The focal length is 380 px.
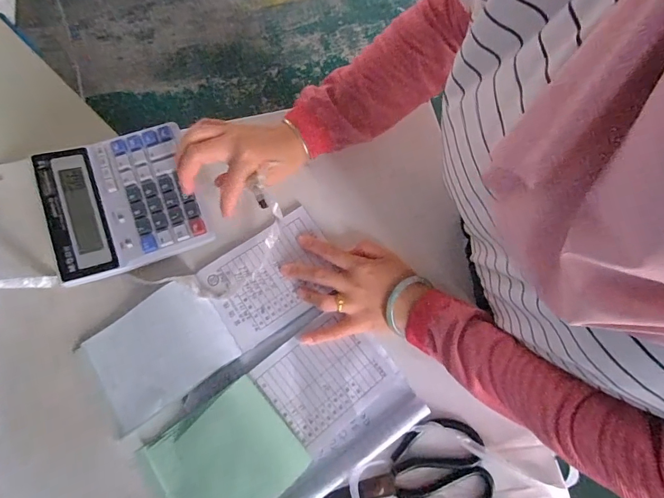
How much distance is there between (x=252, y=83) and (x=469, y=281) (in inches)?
53.00

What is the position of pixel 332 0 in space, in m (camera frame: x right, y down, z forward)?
(0.004, -1.025, 1.586)

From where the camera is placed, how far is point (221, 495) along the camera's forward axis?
364 mm

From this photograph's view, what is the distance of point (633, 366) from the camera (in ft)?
0.646

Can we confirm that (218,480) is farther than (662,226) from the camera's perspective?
Yes

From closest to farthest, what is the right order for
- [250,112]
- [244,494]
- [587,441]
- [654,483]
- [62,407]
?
1. [654,483]
2. [587,441]
3. [244,494]
4. [62,407]
5. [250,112]

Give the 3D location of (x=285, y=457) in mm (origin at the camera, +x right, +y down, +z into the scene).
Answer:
(-46, 203, 375)

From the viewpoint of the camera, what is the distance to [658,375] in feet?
0.617

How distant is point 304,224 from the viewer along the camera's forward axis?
1.490 feet

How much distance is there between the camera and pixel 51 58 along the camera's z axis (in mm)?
1425

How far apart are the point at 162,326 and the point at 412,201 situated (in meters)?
0.323

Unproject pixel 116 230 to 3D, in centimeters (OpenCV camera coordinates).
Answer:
(-23.8, -2.0, 42.7)

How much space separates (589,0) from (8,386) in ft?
1.907

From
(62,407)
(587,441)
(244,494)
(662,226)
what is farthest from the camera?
(62,407)

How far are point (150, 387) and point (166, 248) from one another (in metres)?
0.146

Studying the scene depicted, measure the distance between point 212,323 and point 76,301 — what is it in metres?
0.152

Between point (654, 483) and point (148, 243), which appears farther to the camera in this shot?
point (148, 243)

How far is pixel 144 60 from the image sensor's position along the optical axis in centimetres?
151.8

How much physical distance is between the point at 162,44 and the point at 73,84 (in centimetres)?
36.9

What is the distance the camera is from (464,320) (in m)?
0.373

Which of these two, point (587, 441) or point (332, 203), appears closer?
point (587, 441)

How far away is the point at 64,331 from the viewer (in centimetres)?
41.8

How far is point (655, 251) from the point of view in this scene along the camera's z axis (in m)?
0.138
